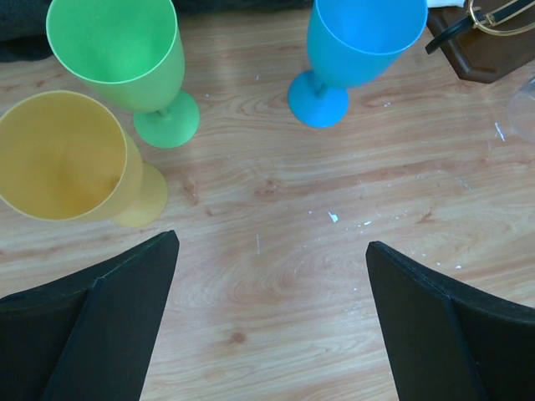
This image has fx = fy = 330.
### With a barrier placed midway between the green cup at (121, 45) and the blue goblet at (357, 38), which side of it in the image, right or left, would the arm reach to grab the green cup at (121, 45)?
Left

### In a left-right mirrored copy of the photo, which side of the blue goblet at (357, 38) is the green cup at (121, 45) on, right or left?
Right

